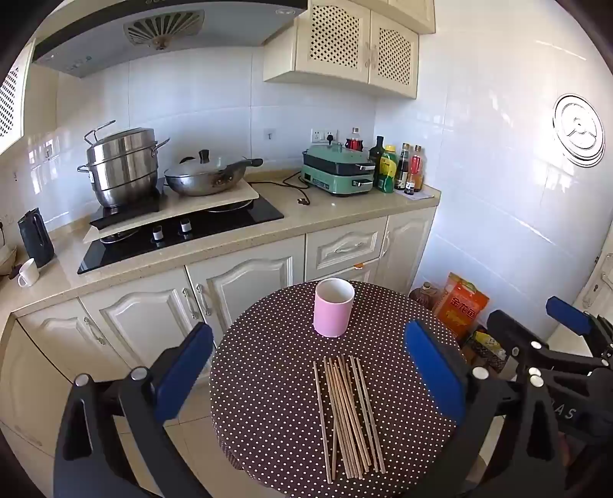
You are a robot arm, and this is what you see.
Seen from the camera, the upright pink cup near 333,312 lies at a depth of 0.45m.
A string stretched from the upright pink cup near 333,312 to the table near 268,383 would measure 0.19m.
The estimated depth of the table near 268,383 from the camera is 0.40m.
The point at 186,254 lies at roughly 0.60m from the camera.
